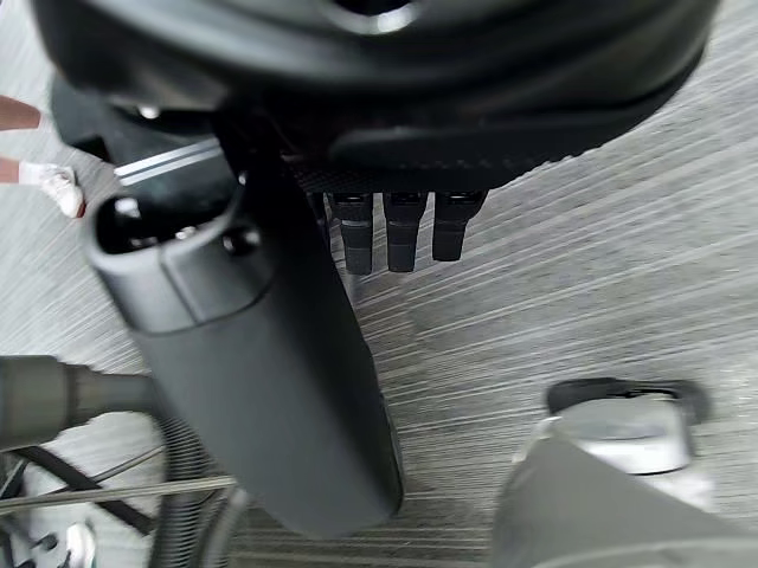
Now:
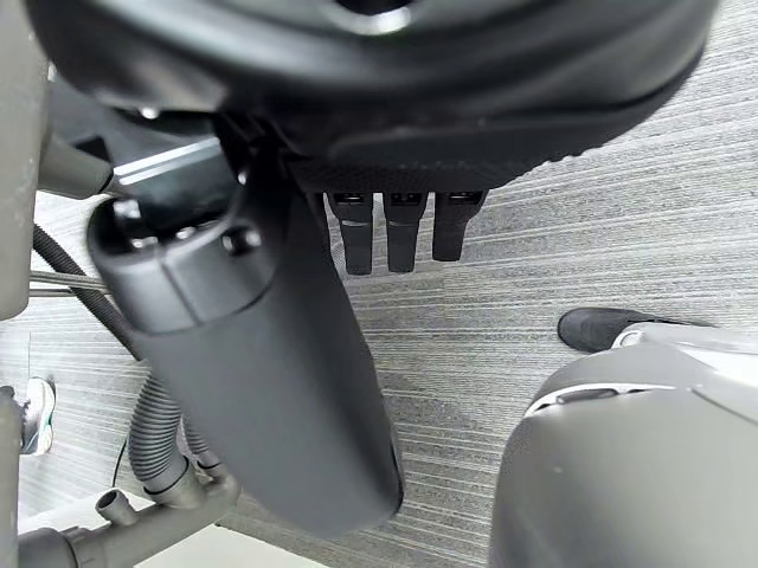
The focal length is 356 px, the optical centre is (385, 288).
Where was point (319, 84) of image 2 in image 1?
on the gripper
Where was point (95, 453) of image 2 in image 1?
out of view
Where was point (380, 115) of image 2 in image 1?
on the gripper
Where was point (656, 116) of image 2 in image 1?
[605, 174]
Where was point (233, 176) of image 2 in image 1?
on the gripper
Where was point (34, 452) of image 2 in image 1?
out of view
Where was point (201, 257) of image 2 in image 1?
on the gripper
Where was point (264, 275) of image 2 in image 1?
on the gripper
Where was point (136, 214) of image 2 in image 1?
on the gripper
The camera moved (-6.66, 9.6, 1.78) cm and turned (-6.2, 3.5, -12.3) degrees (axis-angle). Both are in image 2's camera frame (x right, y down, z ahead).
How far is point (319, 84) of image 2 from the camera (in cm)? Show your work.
Same point in image 1: it moves with the camera, so can't triangulate
Depth ~ 4.3 cm
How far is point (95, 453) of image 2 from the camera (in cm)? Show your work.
Same point in image 1: out of view, so can't triangulate
Depth ~ 102.2 cm
